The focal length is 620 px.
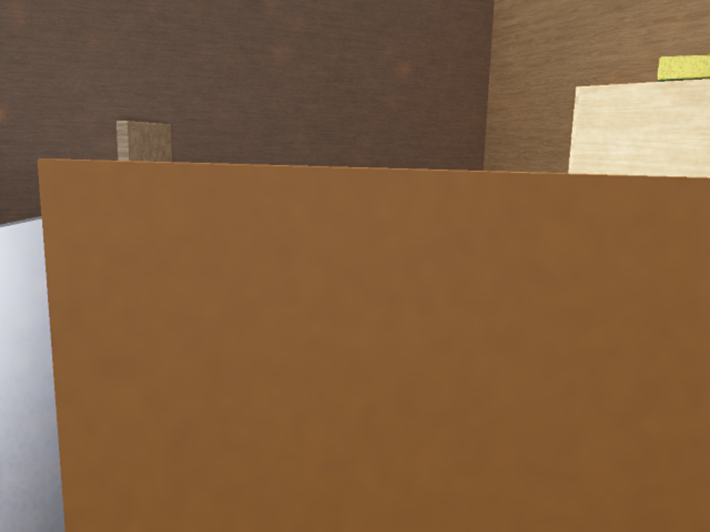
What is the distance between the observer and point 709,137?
86.5 cm

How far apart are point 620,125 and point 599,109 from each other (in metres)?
0.047

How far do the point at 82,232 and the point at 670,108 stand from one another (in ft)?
2.663

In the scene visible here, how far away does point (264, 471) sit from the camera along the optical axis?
1.789 feet

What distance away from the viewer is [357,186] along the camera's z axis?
0.491 meters

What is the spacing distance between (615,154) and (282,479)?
73.6 cm

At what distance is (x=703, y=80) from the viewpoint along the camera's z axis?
863 mm

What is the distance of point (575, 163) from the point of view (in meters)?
1.034

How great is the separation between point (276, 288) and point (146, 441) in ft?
0.604

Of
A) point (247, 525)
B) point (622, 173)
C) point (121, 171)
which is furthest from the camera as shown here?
point (622, 173)

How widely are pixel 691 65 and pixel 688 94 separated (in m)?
0.057

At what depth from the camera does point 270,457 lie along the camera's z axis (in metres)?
0.542

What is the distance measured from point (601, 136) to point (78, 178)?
2.620 feet

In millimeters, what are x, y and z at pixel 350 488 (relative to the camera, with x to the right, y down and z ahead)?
(-4, 194, 543)

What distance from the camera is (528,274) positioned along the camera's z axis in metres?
0.495

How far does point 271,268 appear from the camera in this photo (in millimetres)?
509

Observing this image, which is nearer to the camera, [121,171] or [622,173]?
[121,171]

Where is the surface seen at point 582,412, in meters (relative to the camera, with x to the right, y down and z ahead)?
(0.189, 0.122, 0.514)

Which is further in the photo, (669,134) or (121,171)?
(669,134)

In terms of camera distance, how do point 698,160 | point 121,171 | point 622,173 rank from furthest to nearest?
point 622,173, point 698,160, point 121,171

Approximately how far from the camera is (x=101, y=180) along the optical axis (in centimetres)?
50.4

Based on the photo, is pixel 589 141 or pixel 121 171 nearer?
pixel 121 171

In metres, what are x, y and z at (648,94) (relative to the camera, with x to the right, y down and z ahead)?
(0.437, -0.255, 0.926)
